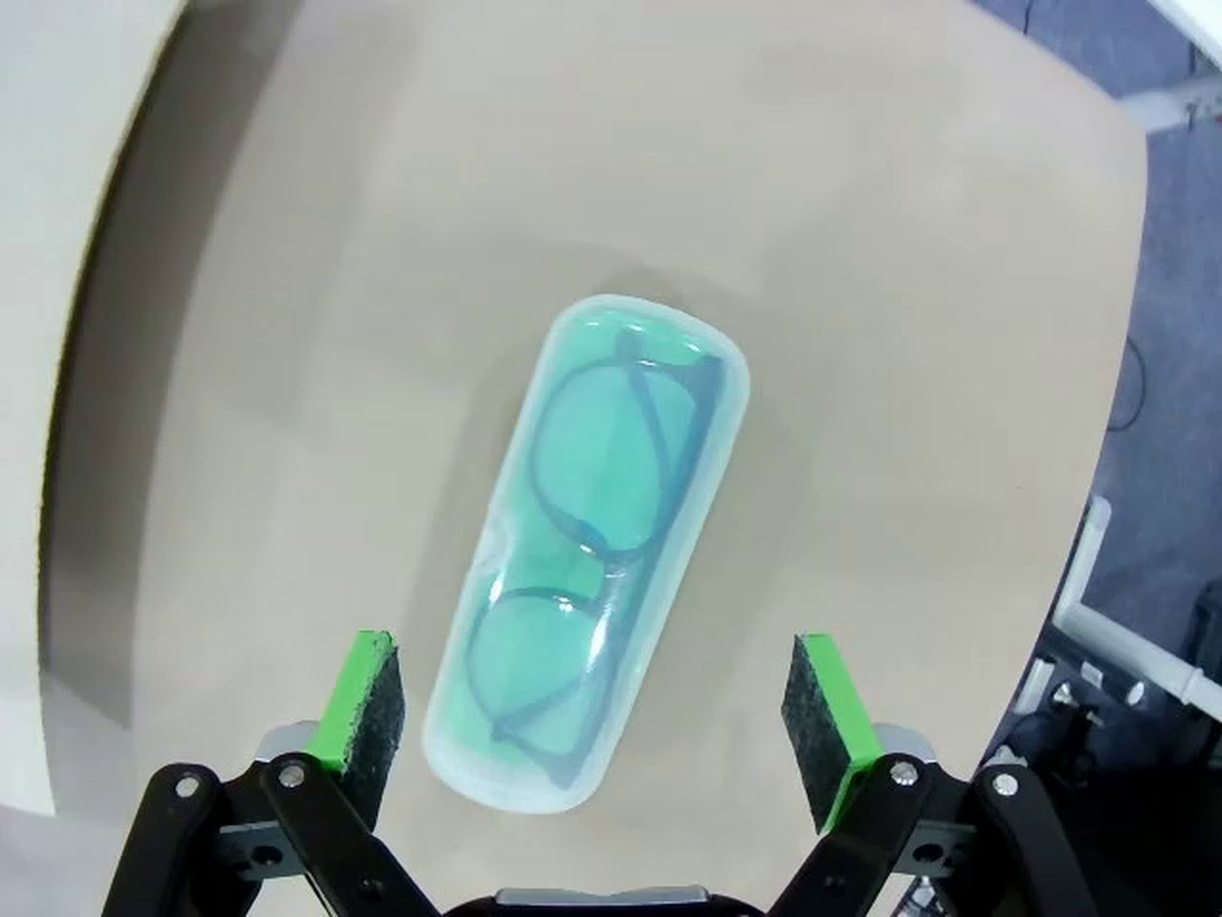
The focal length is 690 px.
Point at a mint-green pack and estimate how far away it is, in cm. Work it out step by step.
Location: (592, 575)
Opposite edges: (486, 525), (677, 590)
Size in pixels = sqrt((677 - 486)^2 + (590 - 525)^2) = 202 px
Real size: about 6.5 cm
Depth = focal length * real size / size in pixels = 690 * 6.5 / 202 = 22.2 cm
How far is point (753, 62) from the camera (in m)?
0.202
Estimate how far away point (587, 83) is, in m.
0.199
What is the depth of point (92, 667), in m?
0.215
